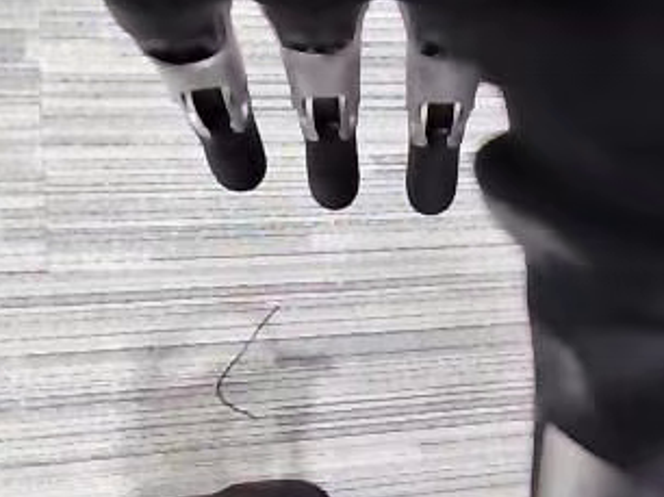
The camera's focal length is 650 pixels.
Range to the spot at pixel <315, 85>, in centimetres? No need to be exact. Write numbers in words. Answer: Fifteen centimetres
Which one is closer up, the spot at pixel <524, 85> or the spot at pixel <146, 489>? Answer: The spot at pixel <524, 85>
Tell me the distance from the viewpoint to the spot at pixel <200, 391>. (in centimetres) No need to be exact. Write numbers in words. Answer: Fifty-eight centimetres
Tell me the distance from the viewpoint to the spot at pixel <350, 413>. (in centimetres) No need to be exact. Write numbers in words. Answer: Fifty-eight centimetres
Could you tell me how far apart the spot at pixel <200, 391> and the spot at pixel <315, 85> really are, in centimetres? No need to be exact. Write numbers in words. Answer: Forty-seven centimetres
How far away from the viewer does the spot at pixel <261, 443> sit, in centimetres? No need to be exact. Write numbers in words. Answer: Fifty-six centimetres
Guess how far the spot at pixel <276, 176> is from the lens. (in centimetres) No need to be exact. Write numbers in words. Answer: Sixty-four centimetres
